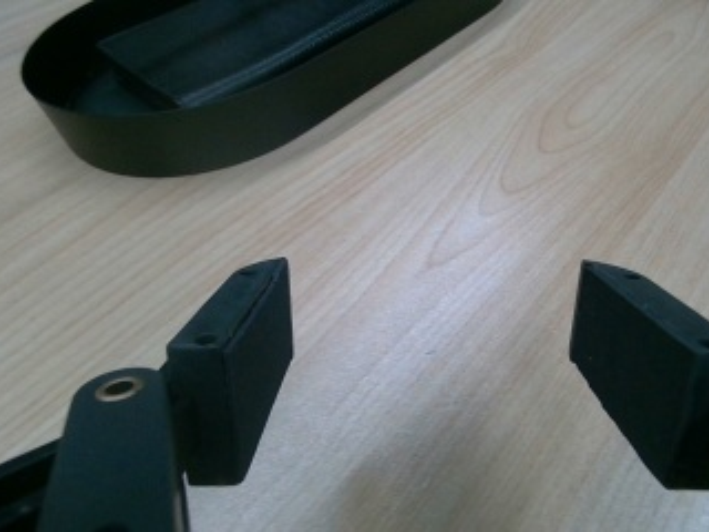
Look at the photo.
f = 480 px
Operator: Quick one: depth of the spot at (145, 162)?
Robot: 208 millimetres
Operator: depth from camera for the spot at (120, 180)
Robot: 217 millimetres
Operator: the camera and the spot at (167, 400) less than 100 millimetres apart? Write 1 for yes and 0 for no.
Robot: 1
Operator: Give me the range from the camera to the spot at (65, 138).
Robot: 223 millimetres
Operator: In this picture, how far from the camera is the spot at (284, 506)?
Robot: 121 millimetres
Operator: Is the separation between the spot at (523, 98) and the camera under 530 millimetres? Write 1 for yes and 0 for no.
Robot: 1
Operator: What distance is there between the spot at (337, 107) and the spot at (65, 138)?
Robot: 123 millimetres
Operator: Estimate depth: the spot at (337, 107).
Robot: 228 millimetres
